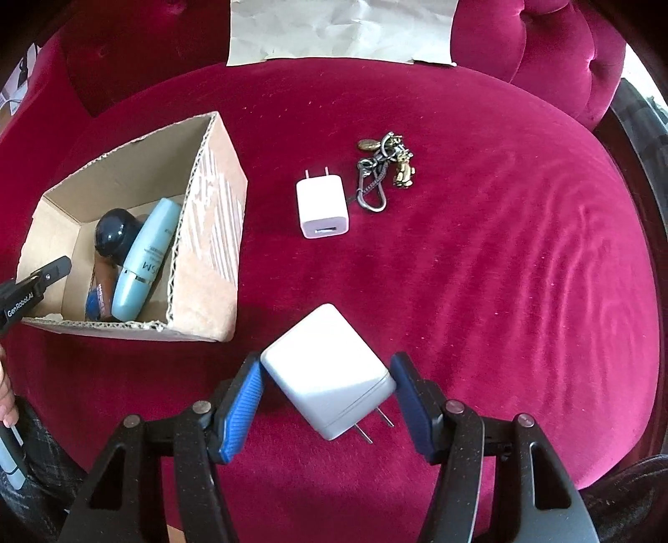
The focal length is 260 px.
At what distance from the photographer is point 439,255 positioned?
6.26 inches

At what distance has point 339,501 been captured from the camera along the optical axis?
0.392 feet

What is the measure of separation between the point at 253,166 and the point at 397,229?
0.116 meters

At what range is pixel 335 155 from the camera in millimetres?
178

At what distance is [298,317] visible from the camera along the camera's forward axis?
148 millimetres

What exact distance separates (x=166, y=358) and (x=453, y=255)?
20.2 centimetres

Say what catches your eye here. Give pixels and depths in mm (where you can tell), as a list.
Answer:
- black round-capped jar (112,238)
- open cardboard box (208,233)
- smaller white charger (321,205): 143 mm
- pale blue bottle (144,259): 121 mm
- keychain (385,166): 171 mm

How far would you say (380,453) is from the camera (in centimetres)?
13.0

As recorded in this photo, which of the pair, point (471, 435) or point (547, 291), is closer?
point (471, 435)

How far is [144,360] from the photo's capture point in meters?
0.131

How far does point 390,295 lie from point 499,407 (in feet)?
0.386

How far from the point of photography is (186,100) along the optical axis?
213mm

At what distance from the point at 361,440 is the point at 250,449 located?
0.069 m

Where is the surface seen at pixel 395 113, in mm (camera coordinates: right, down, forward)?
(59, -155, 190)

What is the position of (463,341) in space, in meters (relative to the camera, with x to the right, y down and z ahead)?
(0.086, 0.038, 0.146)

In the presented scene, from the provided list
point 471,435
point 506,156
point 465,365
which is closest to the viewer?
point 471,435

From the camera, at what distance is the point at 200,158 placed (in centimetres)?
9.3

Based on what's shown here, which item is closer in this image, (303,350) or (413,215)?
(303,350)
